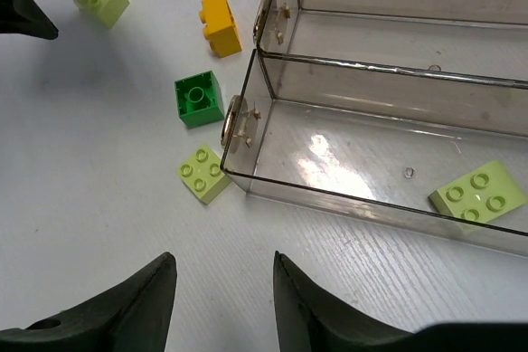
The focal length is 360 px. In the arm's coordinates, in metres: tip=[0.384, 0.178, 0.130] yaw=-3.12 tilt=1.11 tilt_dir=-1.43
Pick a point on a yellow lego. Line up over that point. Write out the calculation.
Yellow lego: at (219, 31)
Where the gripper would land: (265, 276)
Error right in the picture: about -0.028 m
Error up in the picture: about 0.183 m
Picture right, in the arm's axes = (cos(yaw), sin(yaw)) = (cos(-3.12), sin(-3.12)) = (-1.000, -0.022)
Picture up, in the arm's axes = (-sin(yaw), cos(yaw)) = (0.022, -1.000)
Move = error right * picture right + error up * picture up = -0.028 * (-1.000, -0.022) + 0.183 * (0.022, -1.000) = (0.032, -0.182) m
Goal = tip + move = (0.384, 0.178) + (0.032, -0.182) = (0.416, -0.004) m
Length of the move = sqrt(0.032^2 + (-0.182)^2) = 0.185 m
Lined up to begin with (within 0.02 m)? 0.185 >= 0.02, so no
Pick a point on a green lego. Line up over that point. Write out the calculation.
Green lego: at (199, 99)
Where the gripper would land: (265, 276)
Error right in the picture: about -0.050 m
Error up in the picture: about 0.141 m
Picture right, in the arm's axes = (cos(yaw), sin(yaw)) = (cos(-3.12), sin(-3.12)) = (-1.000, -0.022)
Picture up, in the arm's axes = (-sin(yaw), cos(yaw)) = (0.022, -1.000)
Move = error right * picture right + error up * picture up = -0.050 * (-1.000, -0.022) + 0.141 * (0.022, -1.000) = (0.053, -0.140) m
Goal = tip + move = (0.384, 0.178) + (0.053, -0.140) = (0.437, 0.038) m
Length of the move = sqrt(0.053^2 + (-0.140)^2) = 0.150 m
Lined up to begin with (within 0.02 m)? 0.150 >= 0.02, so no
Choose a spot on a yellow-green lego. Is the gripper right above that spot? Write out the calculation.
Yellow-green lego: at (201, 174)
Where the gripper would land: (265, 276)
Error right in the picture: about -0.044 m
Error up in the picture: about 0.075 m
Picture right, in the arm's axes = (cos(yaw), sin(yaw)) = (cos(-3.12), sin(-3.12)) = (-1.000, -0.022)
Picture up, in the arm's axes = (-sin(yaw), cos(yaw)) = (0.022, -1.000)
Move = error right * picture right + error up * picture up = -0.044 * (-1.000, -0.022) + 0.075 * (0.022, -1.000) = (0.046, -0.074) m
Goal = tip + move = (0.384, 0.178) + (0.046, -0.074) = (0.430, 0.104) m
Length of the move = sqrt(0.046^2 + (-0.074)^2) = 0.087 m
Lined up (within 0.02 m)? 0.087 >= 0.02, so no
